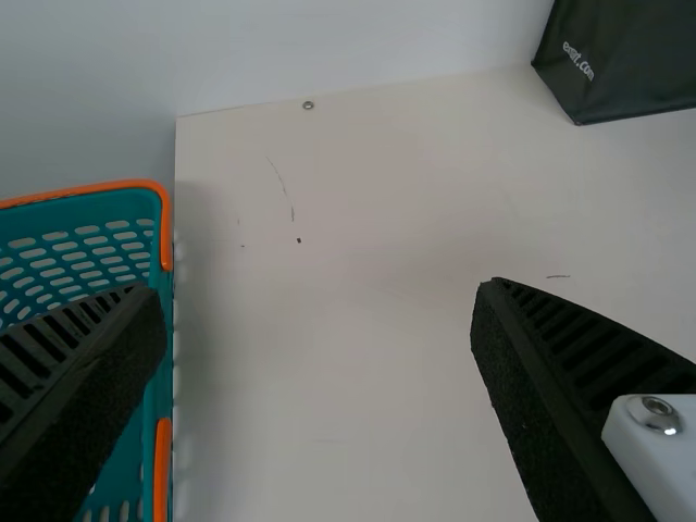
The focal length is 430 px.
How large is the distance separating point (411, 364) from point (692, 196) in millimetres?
359

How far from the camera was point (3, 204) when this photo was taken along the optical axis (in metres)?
0.418

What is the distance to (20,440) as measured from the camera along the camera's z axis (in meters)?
0.067

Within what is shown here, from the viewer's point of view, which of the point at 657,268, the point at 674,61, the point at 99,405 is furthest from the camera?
the point at 674,61

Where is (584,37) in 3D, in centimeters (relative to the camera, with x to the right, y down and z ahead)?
(26.8, -24.6, 47.6)

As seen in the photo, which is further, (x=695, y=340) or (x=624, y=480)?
(x=695, y=340)

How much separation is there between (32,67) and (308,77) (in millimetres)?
301

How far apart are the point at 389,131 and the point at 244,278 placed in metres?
0.251

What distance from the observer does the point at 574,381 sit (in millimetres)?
78

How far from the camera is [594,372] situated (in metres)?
0.079

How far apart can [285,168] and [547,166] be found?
0.972ft

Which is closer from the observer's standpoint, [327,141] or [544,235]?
[544,235]

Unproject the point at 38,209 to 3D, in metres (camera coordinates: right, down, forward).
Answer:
(-0.312, -0.045, 0.424)

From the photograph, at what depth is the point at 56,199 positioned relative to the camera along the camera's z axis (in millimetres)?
422

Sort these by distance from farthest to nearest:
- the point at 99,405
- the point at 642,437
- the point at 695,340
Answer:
1. the point at 695,340
2. the point at 99,405
3. the point at 642,437

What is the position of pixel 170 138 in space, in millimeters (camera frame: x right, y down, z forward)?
(-236, -153, 559)

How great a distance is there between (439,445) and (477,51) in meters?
0.474

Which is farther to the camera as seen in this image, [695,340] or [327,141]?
[327,141]

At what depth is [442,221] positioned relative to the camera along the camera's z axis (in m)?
0.441

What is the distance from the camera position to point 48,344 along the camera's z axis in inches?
3.45

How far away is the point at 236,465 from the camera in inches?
12.83

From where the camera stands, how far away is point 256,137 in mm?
514

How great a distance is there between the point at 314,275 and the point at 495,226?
0.627 feet
